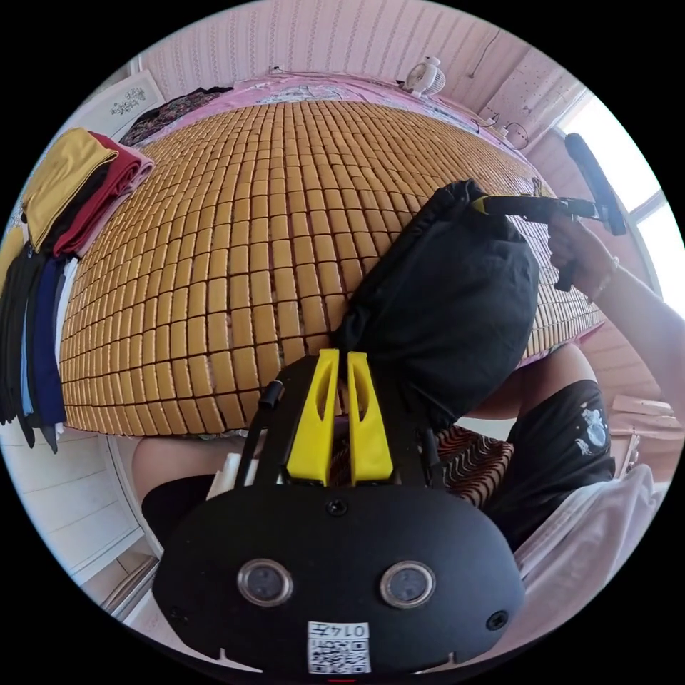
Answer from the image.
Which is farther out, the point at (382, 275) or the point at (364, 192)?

the point at (364, 192)

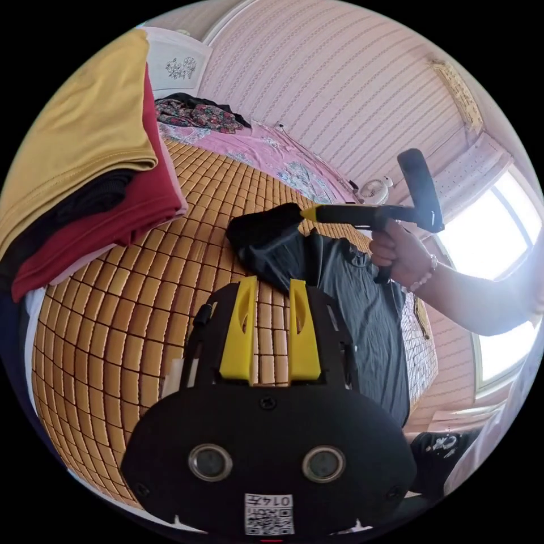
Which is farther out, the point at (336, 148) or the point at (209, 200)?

the point at (336, 148)

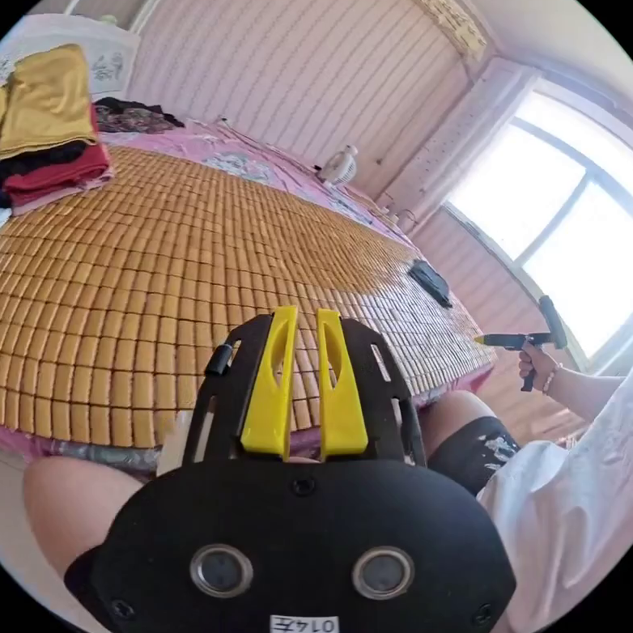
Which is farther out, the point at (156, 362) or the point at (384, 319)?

the point at (384, 319)

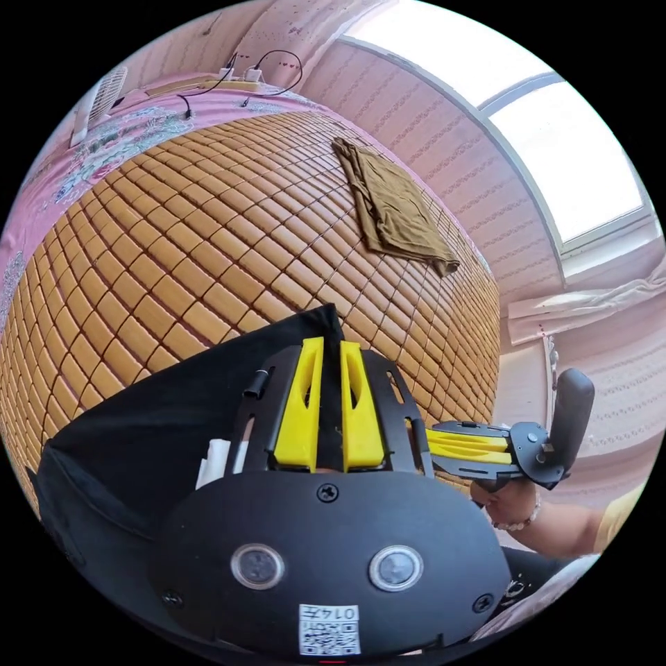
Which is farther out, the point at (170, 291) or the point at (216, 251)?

the point at (216, 251)

